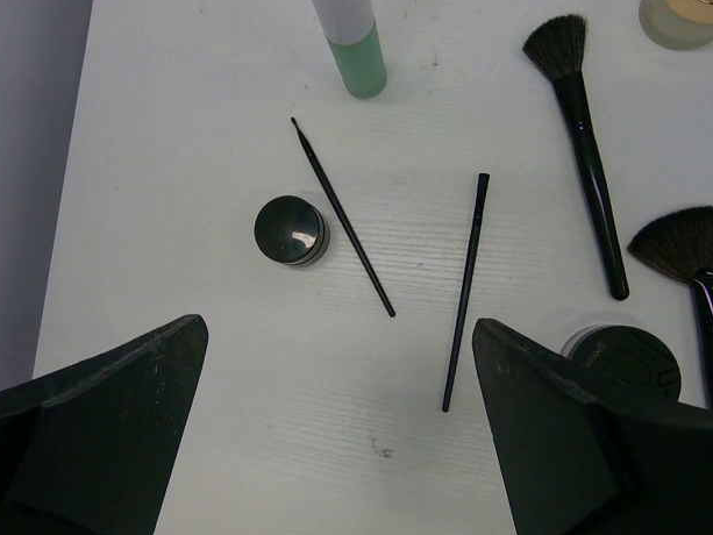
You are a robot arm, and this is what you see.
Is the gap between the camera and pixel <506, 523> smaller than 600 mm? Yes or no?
yes
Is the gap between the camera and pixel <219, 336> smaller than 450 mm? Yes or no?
yes
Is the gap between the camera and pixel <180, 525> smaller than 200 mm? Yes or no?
no
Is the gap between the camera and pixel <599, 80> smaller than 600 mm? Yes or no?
yes
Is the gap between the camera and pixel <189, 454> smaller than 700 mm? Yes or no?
yes
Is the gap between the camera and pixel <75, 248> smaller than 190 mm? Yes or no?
no
